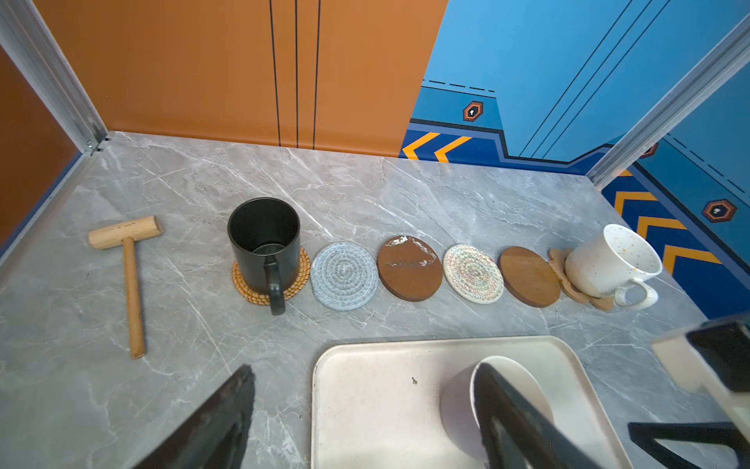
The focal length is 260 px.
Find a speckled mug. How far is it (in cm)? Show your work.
Location: (608, 260)
Edge pixels: (605, 296), (629, 229)
Apparent size = √((629 - 605)² + (296 - 229)²) = 71 px
Actual size ≈ 11.5 cm
Depth = focal length · actual size / apparent size = 260 · 11.5 / 71 = 42.1 cm
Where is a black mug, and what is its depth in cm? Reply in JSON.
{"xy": [264, 239], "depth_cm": 38.3}
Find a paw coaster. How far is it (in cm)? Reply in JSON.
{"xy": [561, 276], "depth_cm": 48.2}
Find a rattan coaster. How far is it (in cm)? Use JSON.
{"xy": [298, 280], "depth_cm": 38.1}
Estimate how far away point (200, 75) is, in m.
0.463
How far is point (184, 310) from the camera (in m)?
0.335
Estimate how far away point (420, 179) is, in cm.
57.7
